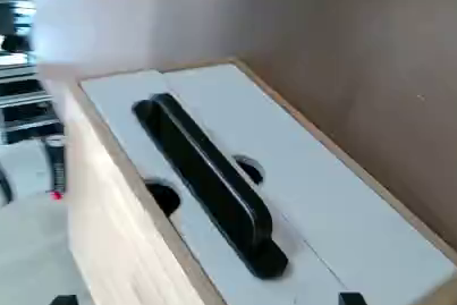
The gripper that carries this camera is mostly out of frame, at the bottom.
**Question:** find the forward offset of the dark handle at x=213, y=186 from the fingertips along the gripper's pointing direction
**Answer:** 0.165 meters

